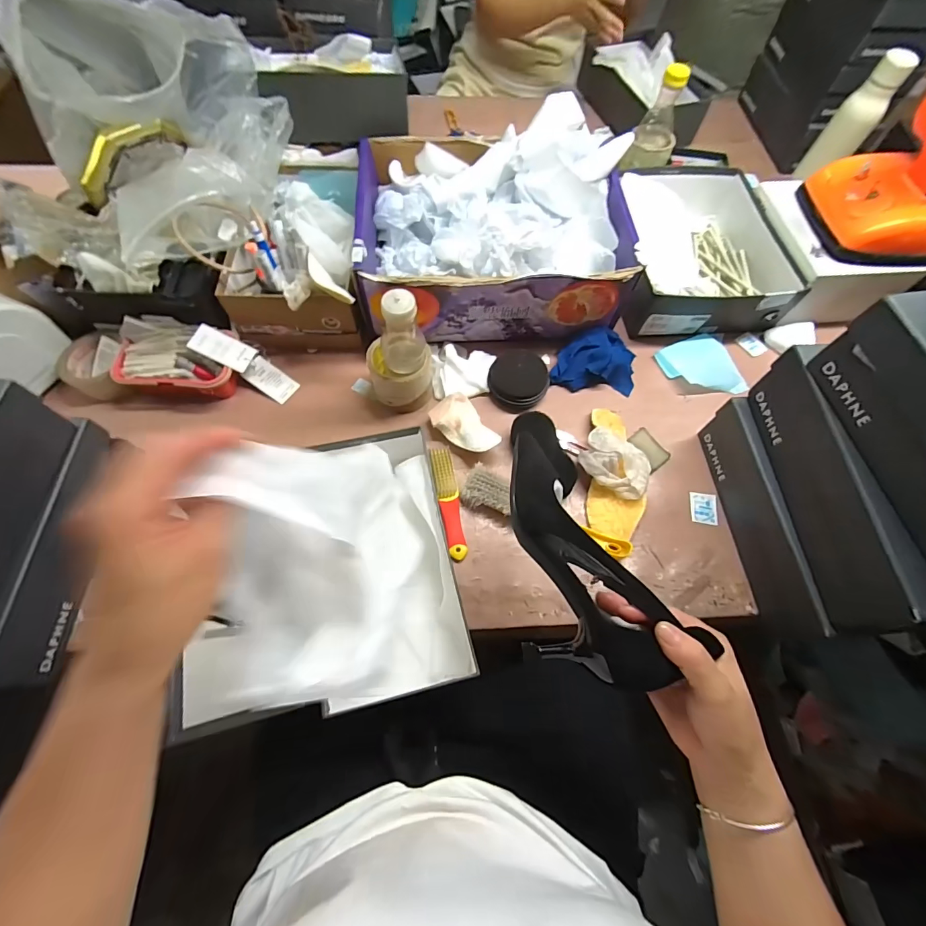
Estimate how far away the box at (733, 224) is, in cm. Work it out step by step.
Edges: (628, 290), (807, 289)
Physical size across the line of sight: about 30.4 cm
Size in the image = sqrt((807 - 628)^2 + (290 - 289)^2) = 179 px
Focal length: about 430 px
Depth = focal length * physical size / size in the image = 430 * 30.4 / 179 = 73.0 cm
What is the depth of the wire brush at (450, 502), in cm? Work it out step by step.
Edges: (436, 442), (462, 560)
Physical size across the line of sight: about 16.7 cm
Size in the image = sqrt((462 - 436)^2 + (560 - 442)^2) = 121 px
Depth = focal length * physical size / size in the image = 430 * 16.7 / 121 = 59.3 cm
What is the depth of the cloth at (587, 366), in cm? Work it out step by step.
Edges: (550, 370), (633, 370)
Physical size across the line of sight: about 13.1 cm
Size in the image = 633 - 550 = 83 px
Depth = focal length * physical size / size in the image = 430 * 13.1 / 83 = 67.9 cm
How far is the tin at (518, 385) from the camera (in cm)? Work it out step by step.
Edges: (518, 350), (518, 413)
Physical size across the line of sight: about 9.8 cm
Size in the image = 413 - 350 = 63 px
Depth = focal length * physical size / size in the image = 430 * 9.8 / 63 = 66.9 cm
